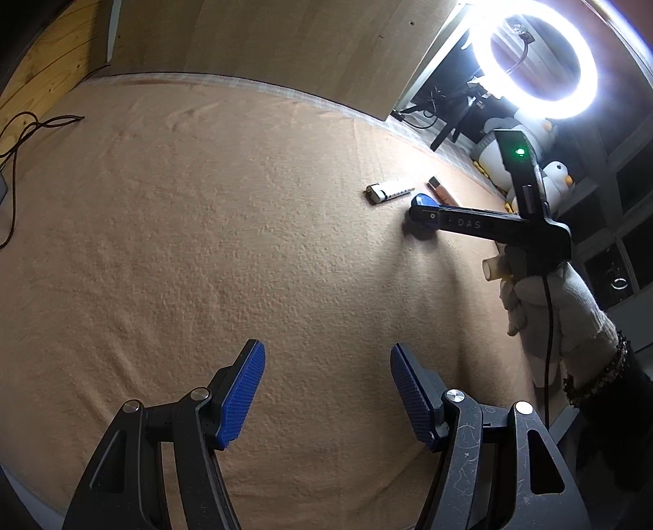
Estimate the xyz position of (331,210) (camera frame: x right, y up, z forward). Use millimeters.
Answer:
(5, 71, 261)

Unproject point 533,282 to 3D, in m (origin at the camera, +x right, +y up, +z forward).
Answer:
(0.191, -0.005, 0.176)

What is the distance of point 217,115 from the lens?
0.858 feet

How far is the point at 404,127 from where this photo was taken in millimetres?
466

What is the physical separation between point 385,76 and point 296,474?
0.58 m

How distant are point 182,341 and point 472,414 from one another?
0.17 meters

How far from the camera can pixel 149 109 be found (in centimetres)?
22.4

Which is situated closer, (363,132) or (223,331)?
(223,331)

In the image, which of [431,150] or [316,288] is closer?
[316,288]

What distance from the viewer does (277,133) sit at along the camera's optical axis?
0.29m

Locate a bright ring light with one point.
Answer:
[534,60]

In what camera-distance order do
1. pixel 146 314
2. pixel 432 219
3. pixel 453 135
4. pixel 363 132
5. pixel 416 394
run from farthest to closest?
1. pixel 453 135
2. pixel 363 132
3. pixel 432 219
4. pixel 146 314
5. pixel 416 394

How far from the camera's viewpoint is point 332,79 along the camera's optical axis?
35.7 centimetres

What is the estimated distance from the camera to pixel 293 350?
184 mm

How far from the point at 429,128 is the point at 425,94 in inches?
3.58

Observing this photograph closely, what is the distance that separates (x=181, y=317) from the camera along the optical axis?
0.526 ft

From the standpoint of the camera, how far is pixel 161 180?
196 millimetres

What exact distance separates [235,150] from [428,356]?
305mm

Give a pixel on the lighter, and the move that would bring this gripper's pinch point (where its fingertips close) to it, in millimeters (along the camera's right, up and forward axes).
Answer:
(389, 191), offset (79, 144, 169)
